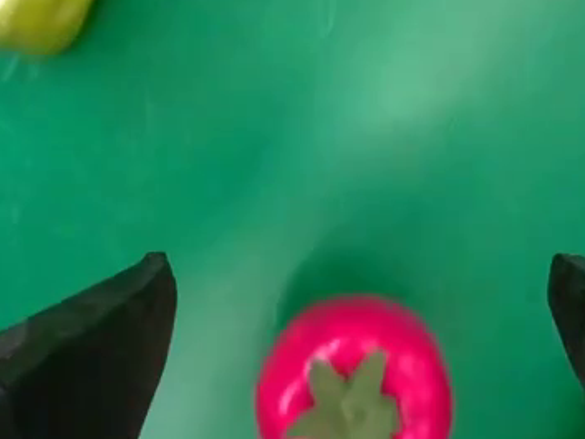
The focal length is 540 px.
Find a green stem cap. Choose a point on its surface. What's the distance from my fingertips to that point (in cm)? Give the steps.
Where the fingertips would meet: pixel (367, 276), depth ≈ 11.0 cm
Green stem cap: pixel (353, 386), depth ≈ 15.9 cm
Forward = object depth - fingertip depth = 15.9 - 11.0 = 4.9 cm
Right of the fingertips ≈ 0.1 cm
Down from the fingertips ≈ 4.2 cm
Straight-line distance = sqrt(forward^2 + right^2 + down^2) = sqrt(4.9^2 + 0.1^2 + 4.2^2) = 6.5 cm
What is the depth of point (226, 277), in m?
0.21
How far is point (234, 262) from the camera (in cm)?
21.3
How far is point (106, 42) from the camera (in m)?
0.20
